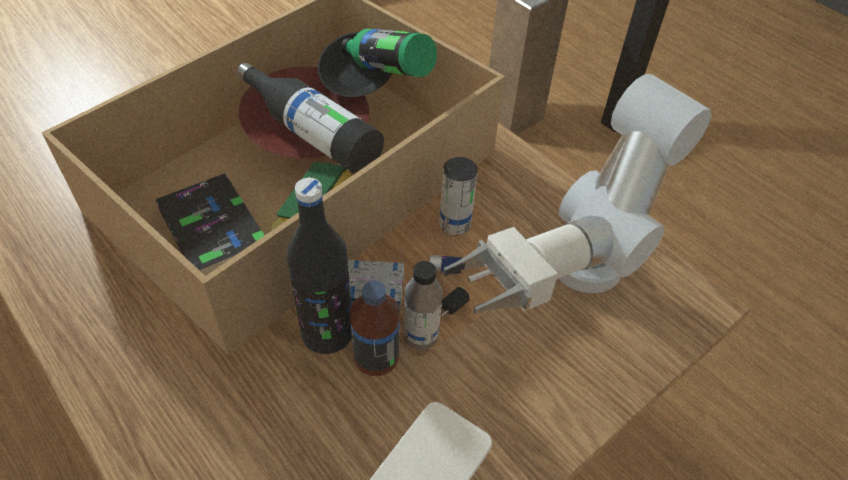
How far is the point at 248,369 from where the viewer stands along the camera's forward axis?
976 mm

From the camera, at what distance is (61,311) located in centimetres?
102.8

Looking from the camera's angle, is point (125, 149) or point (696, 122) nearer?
point (696, 122)

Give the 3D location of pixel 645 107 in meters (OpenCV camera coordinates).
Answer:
(0.291, -0.174, 0.915)

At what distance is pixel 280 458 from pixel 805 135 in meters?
2.466

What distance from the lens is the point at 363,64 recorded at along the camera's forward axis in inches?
47.07

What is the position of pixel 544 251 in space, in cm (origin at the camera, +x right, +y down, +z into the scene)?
(15.2, 1.4, 87.6)

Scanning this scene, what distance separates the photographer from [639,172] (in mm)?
921

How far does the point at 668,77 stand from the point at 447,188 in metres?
2.087

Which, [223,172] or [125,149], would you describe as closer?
[125,149]

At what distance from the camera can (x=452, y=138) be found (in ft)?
3.730

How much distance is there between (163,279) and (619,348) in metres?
0.672

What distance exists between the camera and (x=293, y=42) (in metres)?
1.302

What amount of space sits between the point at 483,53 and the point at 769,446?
5.987 ft

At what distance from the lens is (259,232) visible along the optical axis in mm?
1101

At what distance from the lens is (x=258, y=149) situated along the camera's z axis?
1.264 metres

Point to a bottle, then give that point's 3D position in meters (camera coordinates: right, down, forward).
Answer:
(422,307), at (-0.002, 0.090, 0.922)

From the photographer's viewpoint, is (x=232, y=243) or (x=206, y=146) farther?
(x=206, y=146)
